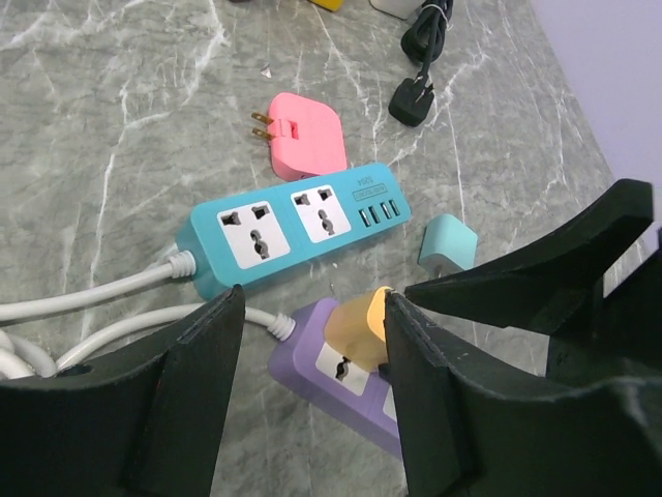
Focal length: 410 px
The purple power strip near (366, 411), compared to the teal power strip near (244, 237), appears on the right side in the image.
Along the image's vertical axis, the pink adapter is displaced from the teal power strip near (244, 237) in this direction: up.
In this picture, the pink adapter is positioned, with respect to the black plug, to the left.
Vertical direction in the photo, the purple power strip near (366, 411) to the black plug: up.
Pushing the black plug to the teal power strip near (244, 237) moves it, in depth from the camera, closer
